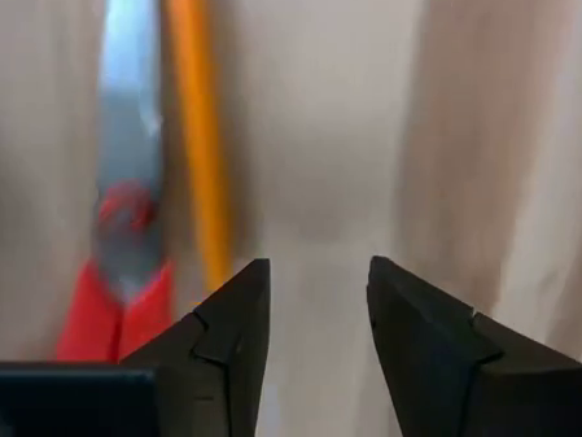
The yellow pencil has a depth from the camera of 4 inches.
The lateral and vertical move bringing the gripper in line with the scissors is 2 inches to the left and 1 inch up.
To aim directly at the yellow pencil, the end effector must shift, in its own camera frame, up.
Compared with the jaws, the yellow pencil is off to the left.
